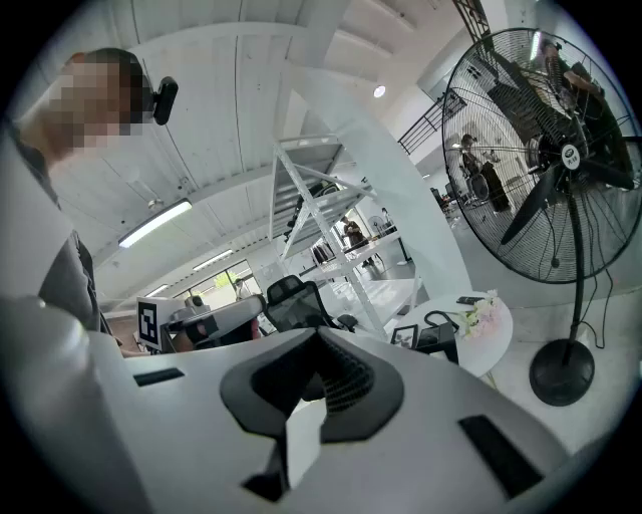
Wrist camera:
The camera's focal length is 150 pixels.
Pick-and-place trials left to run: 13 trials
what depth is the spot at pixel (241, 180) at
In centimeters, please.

204.1 cm

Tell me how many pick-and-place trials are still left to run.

There are 13 trials left to run.

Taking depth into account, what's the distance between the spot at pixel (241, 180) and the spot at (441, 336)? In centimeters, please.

271.0 cm

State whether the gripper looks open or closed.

The gripper looks closed, with its tips together.

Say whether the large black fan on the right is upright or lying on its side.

Upright

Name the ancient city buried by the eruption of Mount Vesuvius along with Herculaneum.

Pompeii

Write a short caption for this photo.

Wide-angle robot view of a bright white workspace

